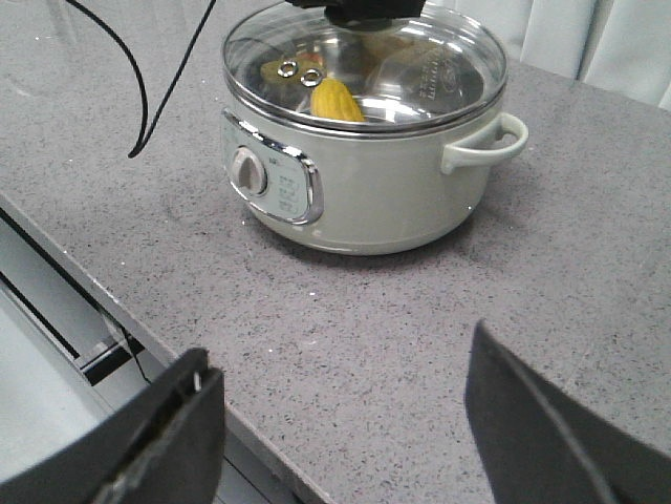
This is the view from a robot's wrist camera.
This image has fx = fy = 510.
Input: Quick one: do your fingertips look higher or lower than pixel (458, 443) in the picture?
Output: higher
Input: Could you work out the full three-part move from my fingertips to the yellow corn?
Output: left 0.3 centimeters, up 2.3 centimeters and forward 39.4 centimeters
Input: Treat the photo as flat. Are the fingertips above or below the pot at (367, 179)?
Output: below
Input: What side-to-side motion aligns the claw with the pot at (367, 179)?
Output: right 2.1 centimeters
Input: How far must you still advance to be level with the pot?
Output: 27.2 centimeters
